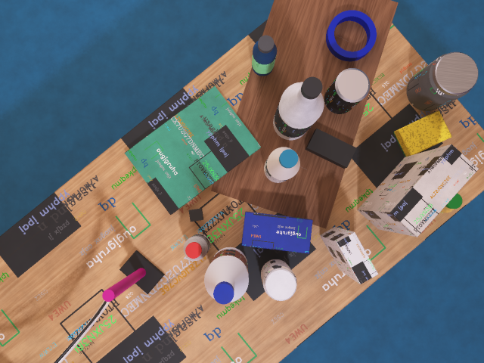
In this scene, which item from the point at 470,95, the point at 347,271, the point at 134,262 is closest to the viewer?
the point at 347,271

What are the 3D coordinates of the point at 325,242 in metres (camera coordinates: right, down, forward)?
(0.172, 0.125, 0.929)

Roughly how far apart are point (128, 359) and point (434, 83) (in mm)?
823

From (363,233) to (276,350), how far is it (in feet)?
1.007

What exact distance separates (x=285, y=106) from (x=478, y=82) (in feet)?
3.922

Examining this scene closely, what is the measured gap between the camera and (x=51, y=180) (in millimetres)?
1627

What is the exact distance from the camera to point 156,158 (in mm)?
949

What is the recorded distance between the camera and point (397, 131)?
0.943 meters

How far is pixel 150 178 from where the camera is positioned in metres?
0.947

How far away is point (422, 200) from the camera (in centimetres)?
74.5

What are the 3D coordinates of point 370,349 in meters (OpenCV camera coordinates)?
(0.456, 0.592, 1.598)

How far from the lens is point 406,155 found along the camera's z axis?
3.128 ft

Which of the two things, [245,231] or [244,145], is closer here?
[245,231]

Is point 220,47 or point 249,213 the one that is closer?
point 249,213

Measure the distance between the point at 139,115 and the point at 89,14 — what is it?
41.5 cm

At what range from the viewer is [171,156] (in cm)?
94.9

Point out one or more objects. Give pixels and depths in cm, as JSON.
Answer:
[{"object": "book", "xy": [192, 150], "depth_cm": 95.0}, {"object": "bottle", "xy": [281, 165], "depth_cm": 74.7}]

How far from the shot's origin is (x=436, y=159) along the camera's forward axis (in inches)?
29.73
